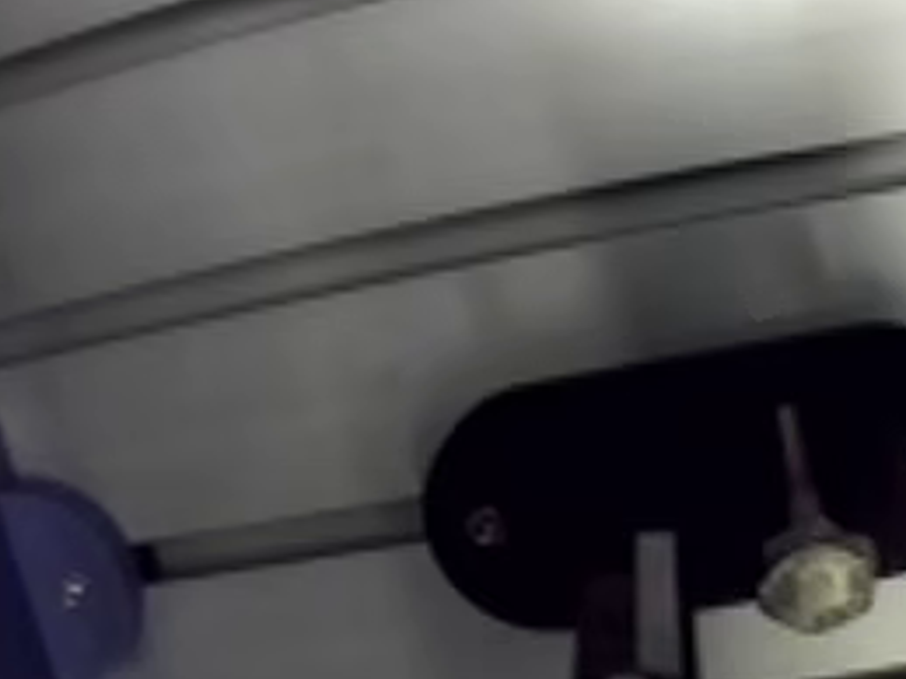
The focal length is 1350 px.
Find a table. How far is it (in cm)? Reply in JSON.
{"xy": [554, 89], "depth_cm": 22.7}
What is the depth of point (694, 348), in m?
0.239
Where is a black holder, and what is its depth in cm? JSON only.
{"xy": [571, 477], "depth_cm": 23.4}
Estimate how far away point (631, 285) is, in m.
0.237
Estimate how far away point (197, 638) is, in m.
0.263
